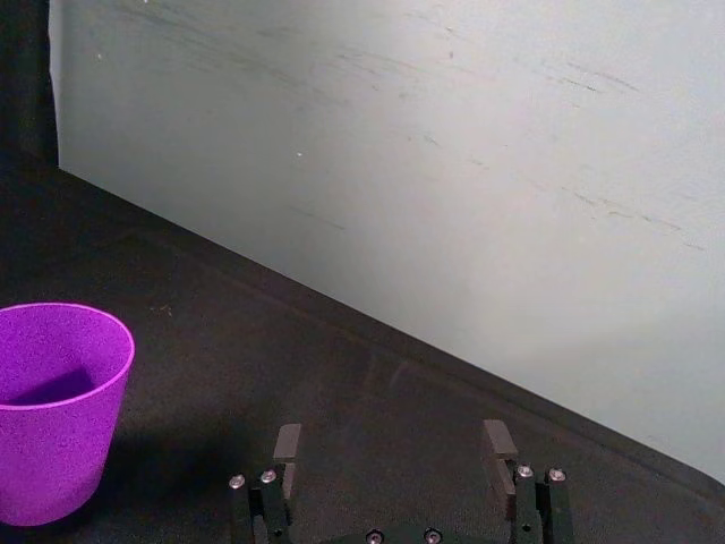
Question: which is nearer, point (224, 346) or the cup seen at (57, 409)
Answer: Of point (224, 346) and the cup seen at (57, 409), the shallower in depth is the cup seen at (57, 409).

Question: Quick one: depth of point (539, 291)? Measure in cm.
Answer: Point (539, 291) lies at roughly 67.2 centimetres from the camera.

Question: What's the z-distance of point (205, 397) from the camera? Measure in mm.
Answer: From the lens, point (205, 397) is about 291 millimetres away.

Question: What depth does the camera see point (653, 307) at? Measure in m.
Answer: The estimated depth of point (653, 307) from the camera is 0.628 metres.

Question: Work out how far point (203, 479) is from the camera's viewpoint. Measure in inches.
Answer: Point (203, 479) lies at roughly 9.6 inches from the camera.

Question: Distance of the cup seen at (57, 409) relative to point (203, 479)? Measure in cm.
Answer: As the crow flies, point (203, 479) to the cup seen at (57, 409) is 11.2 centimetres.

